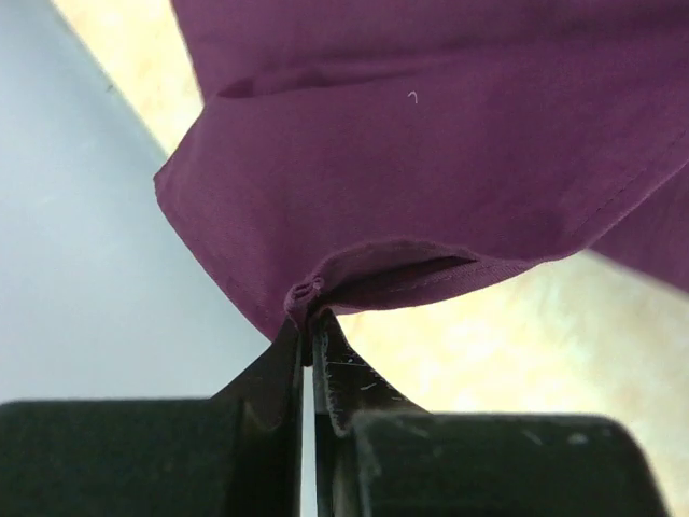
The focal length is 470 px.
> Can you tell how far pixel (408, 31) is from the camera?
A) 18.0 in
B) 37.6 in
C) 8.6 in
C) 8.6 in
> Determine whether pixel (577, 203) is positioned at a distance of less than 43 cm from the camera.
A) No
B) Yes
B) Yes
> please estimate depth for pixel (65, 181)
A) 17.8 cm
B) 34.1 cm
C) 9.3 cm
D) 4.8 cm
B) 34.1 cm
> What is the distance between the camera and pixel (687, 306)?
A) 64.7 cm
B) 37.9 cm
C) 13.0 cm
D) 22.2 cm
D) 22.2 cm
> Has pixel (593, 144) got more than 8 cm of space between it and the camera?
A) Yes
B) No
A) Yes
